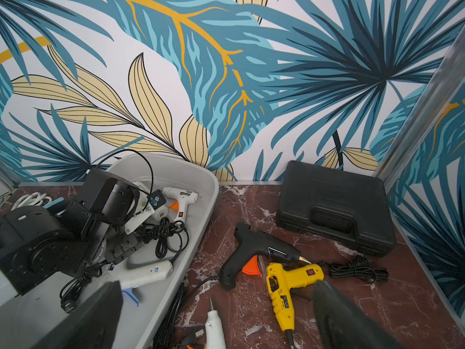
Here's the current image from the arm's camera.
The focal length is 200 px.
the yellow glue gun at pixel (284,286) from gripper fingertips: 363mm
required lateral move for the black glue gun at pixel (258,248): Right
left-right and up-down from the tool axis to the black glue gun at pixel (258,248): 94mm to the right, 244mm down
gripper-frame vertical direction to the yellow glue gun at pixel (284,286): Down
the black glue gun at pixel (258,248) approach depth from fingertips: 272mm
